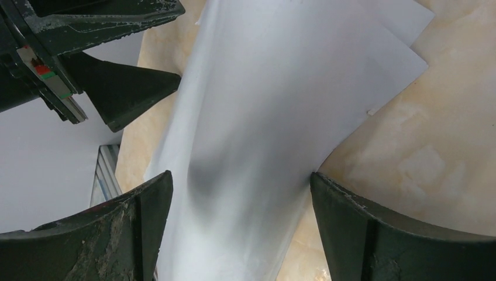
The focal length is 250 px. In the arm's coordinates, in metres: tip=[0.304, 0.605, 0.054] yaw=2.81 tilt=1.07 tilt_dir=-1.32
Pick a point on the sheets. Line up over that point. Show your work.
Sheets: pixel (263, 117)
Spot straight below the gripper: (258, 174)
Offset right in the image: about 0.003 m
Offset up in the image: about 0.035 m
Image right, in the arm's axes = (cos(yaw), sin(yaw)) = (cos(2.81), sin(2.81)) = (-0.946, 0.326)
Image up, in the arm's axes = (-sin(yaw), cos(yaw)) = (-0.326, -0.946)
Move = offset right * image right + offset up * image up = 0.003 * (-0.946, 0.326) + 0.035 * (-0.326, -0.946) = (-0.014, -0.032) m
Goal = tip + move = (0.304, 0.605) + (-0.014, -0.032) = (0.290, 0.573) m
Length of the move = sqrt((-0.014)^2 + (-0.032)^2) = 0.035 m
Lined up already (within 0.02 m)? 0.035 >= 0.02, so no
